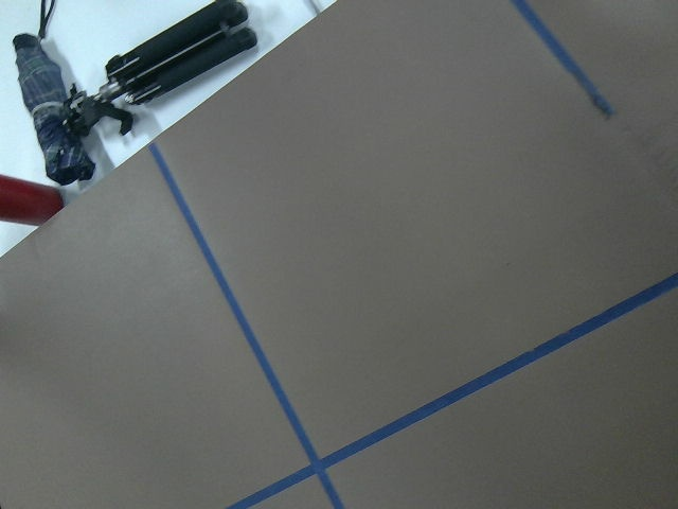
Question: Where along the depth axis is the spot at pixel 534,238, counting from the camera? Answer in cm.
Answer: 43.7 cm

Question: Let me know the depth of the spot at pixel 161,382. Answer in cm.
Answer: 53.8 cm

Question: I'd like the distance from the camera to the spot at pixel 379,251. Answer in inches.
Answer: 18.7 in

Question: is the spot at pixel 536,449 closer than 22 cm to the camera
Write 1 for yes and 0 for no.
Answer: 0

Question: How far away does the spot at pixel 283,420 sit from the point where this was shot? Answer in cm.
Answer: 49.6 cm

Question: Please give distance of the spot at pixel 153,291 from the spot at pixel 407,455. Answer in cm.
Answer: 31.9 cm

